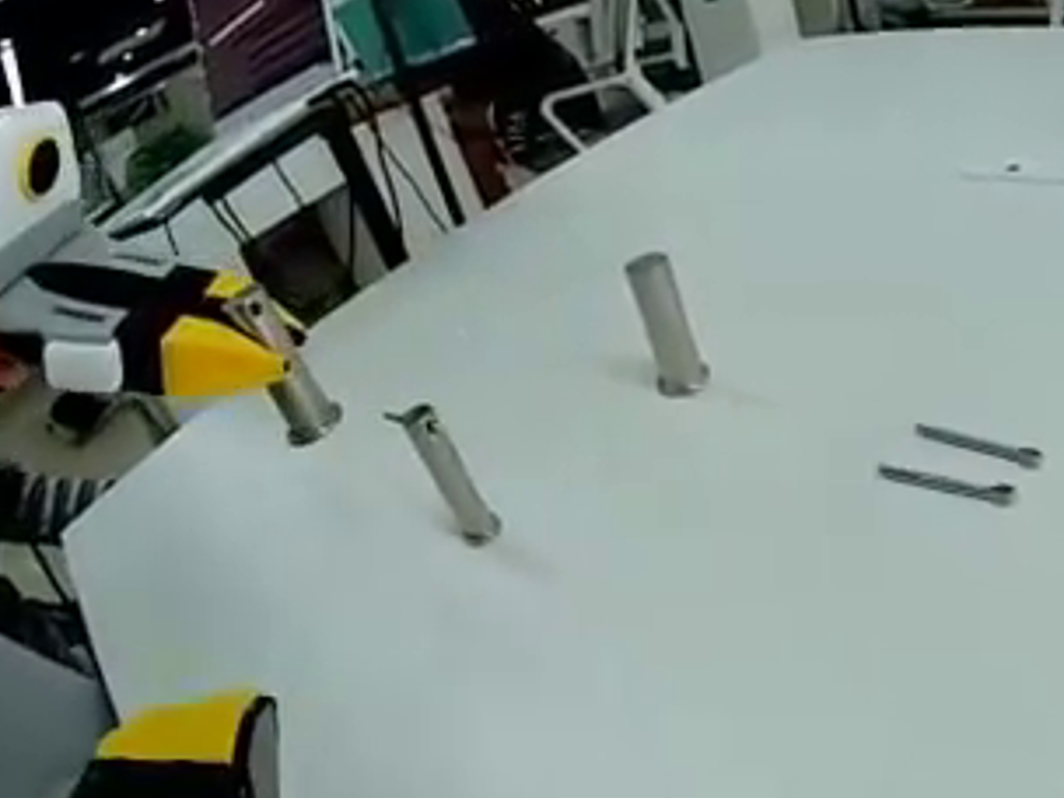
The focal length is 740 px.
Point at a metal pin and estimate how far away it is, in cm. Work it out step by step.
Position in the image: (656, 295)
Opposite edges: (649, 252), (688, 394)
Size in the image = √((688 − 649)² + (394 − 252)²) = 147 px
Actual size ≈ 6.9 cm
Distance from the camera = focal length × actual size ÷ size in the image = 740 × 6.9 ÷ 147 = 34.7 cm
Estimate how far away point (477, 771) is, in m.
0.203
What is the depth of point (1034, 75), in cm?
64.7
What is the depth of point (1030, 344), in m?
0.296
